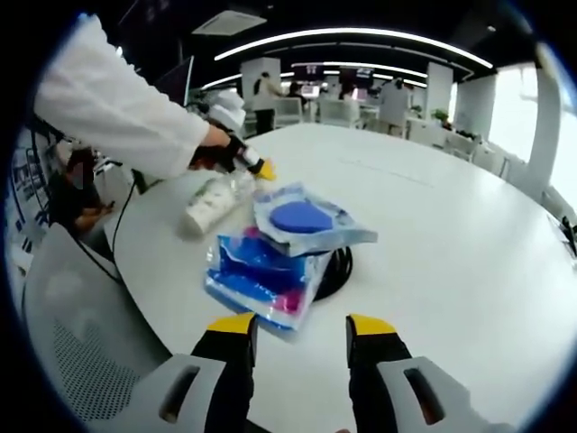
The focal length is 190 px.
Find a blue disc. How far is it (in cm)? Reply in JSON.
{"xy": [295, 216], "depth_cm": 25.7}
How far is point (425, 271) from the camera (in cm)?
21.6
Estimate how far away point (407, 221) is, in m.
0.301
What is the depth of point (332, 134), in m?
0.808
